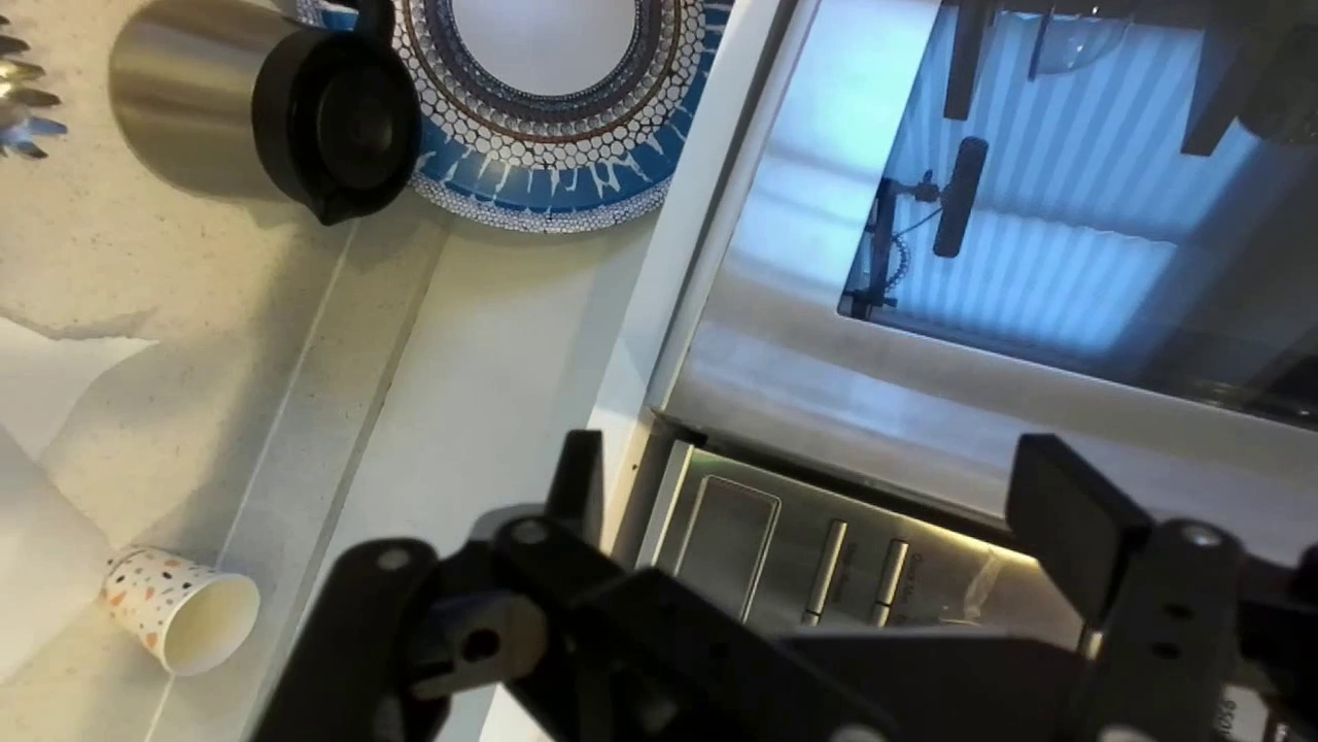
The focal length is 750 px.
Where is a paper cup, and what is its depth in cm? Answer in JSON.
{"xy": [185, 603], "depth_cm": 63.0}
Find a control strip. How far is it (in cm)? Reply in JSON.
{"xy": [772, 537], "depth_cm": 27.5}
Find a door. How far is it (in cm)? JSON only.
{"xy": [927, 386], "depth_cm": 23.4}
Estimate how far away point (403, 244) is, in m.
0.784
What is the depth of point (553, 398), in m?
0.713
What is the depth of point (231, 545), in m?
0.759
